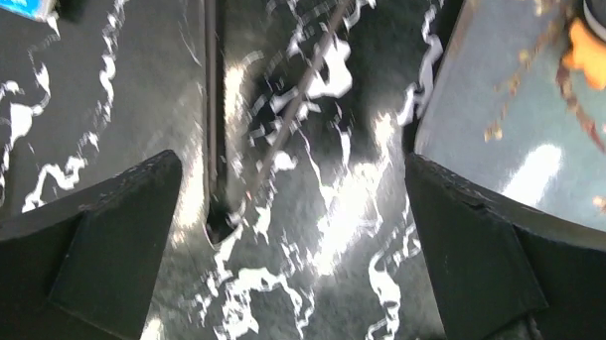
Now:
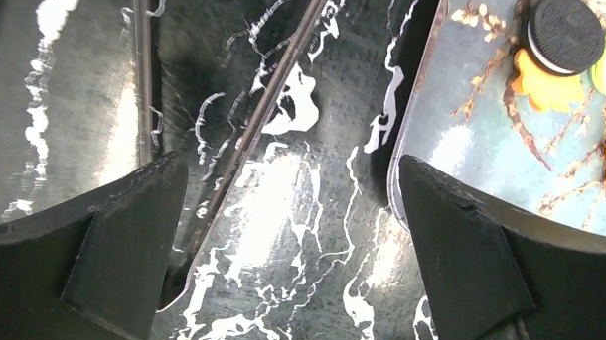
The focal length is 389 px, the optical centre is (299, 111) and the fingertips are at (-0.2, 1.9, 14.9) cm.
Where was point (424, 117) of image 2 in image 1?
[463, 90]
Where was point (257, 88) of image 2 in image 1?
[295, 52]
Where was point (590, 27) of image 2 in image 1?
out of view
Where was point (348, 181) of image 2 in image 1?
[379, 151]
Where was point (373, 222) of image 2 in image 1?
[403, 196]
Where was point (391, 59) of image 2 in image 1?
[430, 31]
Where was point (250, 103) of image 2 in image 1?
[287, 66]
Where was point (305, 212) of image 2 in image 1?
[334, 176]
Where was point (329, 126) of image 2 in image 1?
[362, 93]
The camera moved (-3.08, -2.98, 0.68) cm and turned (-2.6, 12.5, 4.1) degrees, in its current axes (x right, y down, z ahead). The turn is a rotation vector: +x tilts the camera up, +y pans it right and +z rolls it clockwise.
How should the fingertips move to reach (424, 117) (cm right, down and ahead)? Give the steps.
In image 1: (463, 90)
Lens distortion: small
With the camera's turn undone = (463, 90) rotated by (2.6, -12.5, -4.1) degrees = (368, 66)
Shift in x = 368 - 424 = -56 px
Pixels from centre = 368 - 299 = 69 px
Depth = (focal length × move right - pixels from centre × move ahead) / shift = (389 × (-3.08) - 69 × 0.68) / (-56) = (-1198.12 - 46.92) / (-56) = -1245.04 / (-56) = 22.2 cm
Right of the camera = (x - centre x) × depth / focal length = (424 - 299) × 22.2 / 389 = 7.1 cm
Down from the camera = (y - centre y) × depth / focal length = (117 - 111) × 22.2 / 389 = 0.3 cm
Offset = (right, down, depth) - fingertips = (7.1, 0.3, 22.2) - (-0.2, 1.9, 14.9) = (7.3, -1.6, 7.3) cm
Between the fingers? no
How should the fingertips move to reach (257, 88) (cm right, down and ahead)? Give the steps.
In image 1: (295, 52)
Lens distortion: small
With the camera's turn undone = (295, 52) rotated by (2.6, -12.5, -4.1) degrees = (203, 35)
Shift in x = 203 - 257 = -54 px
Pixels from centre = 203 - 299 = -96 px
Depth = (focal length × move right - pixels from centre × move ahead) / shift = (389 × (-3.08) - (-96) × 0.68) / (-54) = (-1198.12 - (-65.28)) / (-54) = -1132.84 / (-54) = 21.0 cm
Right of the camera = (x - centre x) × depth / focal length = (257 - 299) × 21.0 / 389 = -2.3 cm
Down from the camera = (y - centre y) × depth / focal length = (88 - 111) × 21.0 / 389 = -1.2 cm
Offset = (right, down, depth) - fingertips = (-2.3, -1.2, 21.0) - (-0.2, 1.9, 14.9) = (-2.1, -3.1, 6.1) cm
Between the fingers? no
